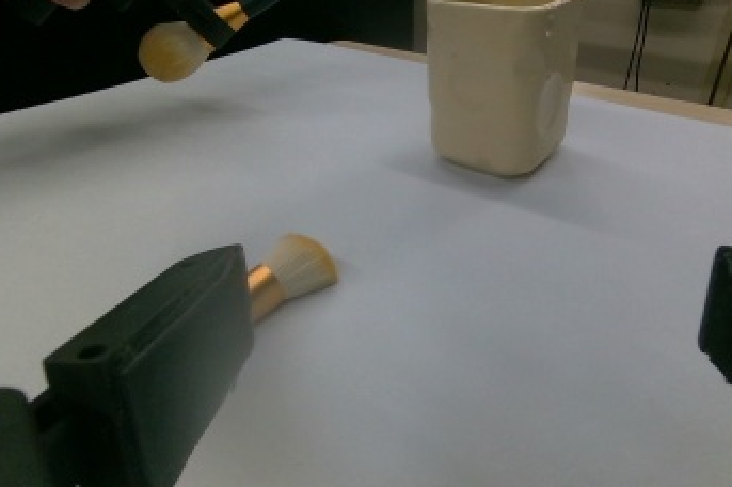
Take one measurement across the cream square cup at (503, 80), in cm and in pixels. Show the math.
Actual size ≈ 9.5 cm
Opposite edges: (430, 80), (573, 80)
Size in pixels = 573 − 430 = 143 px
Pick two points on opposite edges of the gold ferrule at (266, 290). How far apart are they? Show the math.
Actual size ≈ 2.2 cm
Opposite edges: (263, 265), (269, 312)
Size in pixels = √((269 − 263)² + (312 − 265)²) = 47 px
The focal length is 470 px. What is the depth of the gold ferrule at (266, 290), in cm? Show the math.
Distance = focal length × actual size / size in pixels = 470 × 2.2 / 47 = 22.0 cm
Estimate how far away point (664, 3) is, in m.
1.273
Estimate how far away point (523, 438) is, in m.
0.166
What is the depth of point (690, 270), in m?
0.236
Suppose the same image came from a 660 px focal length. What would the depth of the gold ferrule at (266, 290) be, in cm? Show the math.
Distance = focal length × actual size / size in pixels = 660 × 2.2 / 47 = 30.9 cm
